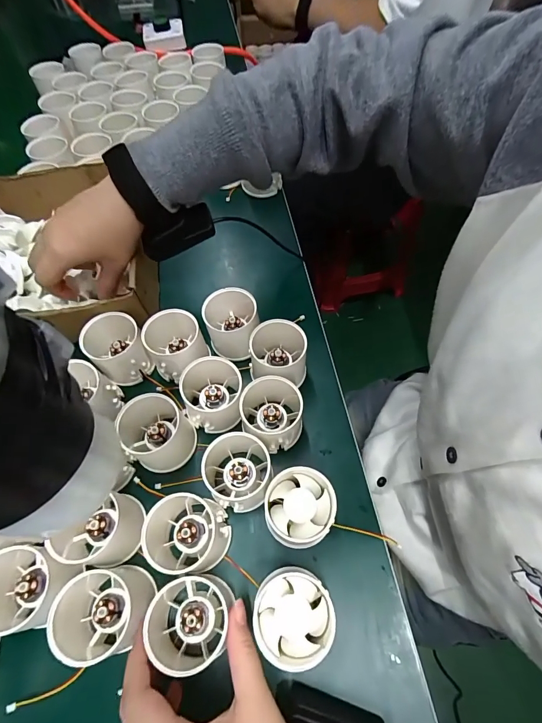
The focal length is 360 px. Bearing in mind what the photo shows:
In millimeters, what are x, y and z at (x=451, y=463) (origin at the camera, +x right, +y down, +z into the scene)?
(141, 80, 271)

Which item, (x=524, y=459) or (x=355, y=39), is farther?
(x=355, y=39)

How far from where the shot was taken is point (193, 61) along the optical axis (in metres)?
0.59

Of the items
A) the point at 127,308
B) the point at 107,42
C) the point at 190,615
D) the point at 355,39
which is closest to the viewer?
the point at 190,615

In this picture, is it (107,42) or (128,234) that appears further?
(107,42)

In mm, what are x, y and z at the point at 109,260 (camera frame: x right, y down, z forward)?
(-146, -90, 334)

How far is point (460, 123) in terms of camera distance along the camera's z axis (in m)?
0.24

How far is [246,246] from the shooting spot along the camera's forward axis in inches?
17.94

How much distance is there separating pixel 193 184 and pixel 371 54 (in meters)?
0.16

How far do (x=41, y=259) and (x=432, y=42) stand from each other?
13.30 inches

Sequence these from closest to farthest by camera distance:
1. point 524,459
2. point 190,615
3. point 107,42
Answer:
point 524,459
point 190,615
point 107,42

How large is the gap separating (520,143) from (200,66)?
551 millimetres

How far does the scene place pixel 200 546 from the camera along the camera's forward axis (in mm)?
269

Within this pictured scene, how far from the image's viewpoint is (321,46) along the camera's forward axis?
0.27m

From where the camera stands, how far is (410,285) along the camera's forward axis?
1309mm

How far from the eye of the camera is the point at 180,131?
0.969 feet

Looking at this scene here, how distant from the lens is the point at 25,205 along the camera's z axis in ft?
1.48

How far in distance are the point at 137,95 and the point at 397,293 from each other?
1.04 meters

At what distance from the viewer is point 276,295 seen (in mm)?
415

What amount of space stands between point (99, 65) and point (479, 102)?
624 millimetres

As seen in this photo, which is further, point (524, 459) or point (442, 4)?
point (442, 4)

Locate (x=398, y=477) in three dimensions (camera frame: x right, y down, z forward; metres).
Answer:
(0.146, 0.134, 0.401)

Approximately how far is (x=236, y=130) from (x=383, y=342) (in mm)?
1247
